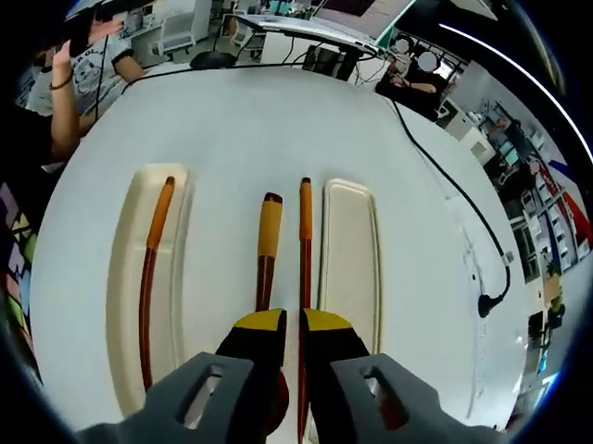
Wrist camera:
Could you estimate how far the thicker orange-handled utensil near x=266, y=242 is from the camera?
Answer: About 139 mm.
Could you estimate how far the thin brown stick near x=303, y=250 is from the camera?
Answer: About 149 mm.
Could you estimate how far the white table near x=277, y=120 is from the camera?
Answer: About 222 mm.
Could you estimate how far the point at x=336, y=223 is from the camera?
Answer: About 168 mm.
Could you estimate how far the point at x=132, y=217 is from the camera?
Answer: About 117 mm.
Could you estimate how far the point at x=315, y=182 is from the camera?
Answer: About 185 mm.
